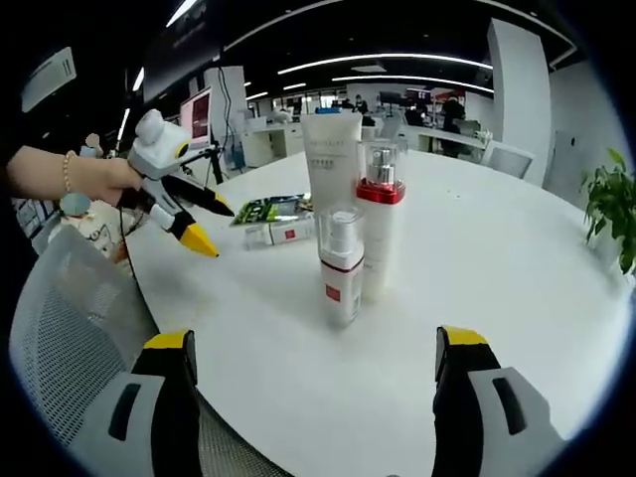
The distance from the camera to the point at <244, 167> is 380 centimeters.
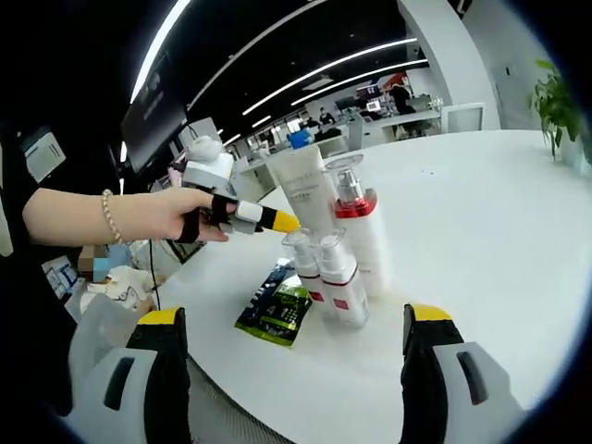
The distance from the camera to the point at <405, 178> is 47 centimeters.
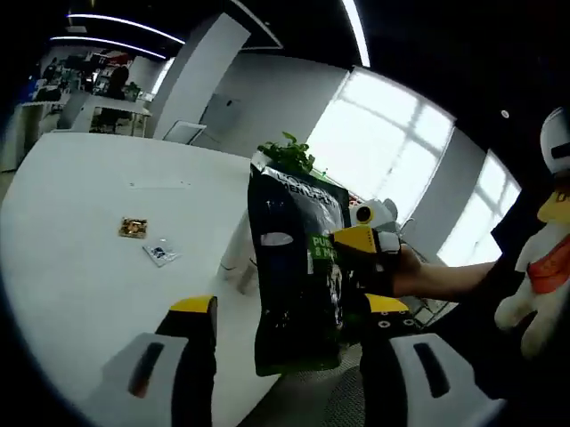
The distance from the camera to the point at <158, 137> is 216 centimeters.
